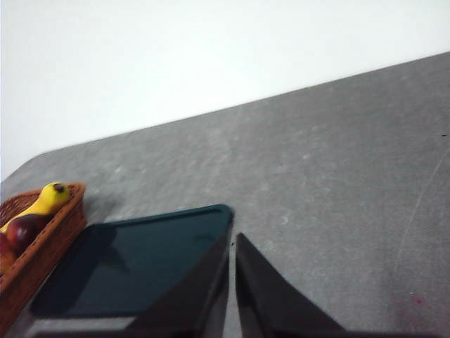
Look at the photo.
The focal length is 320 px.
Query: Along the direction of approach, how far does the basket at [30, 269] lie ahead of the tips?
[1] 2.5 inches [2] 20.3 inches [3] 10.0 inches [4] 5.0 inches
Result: 3
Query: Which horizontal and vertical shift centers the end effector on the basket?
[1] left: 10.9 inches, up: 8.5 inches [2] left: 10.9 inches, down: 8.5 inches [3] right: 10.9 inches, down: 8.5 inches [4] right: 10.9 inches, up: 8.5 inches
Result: 2
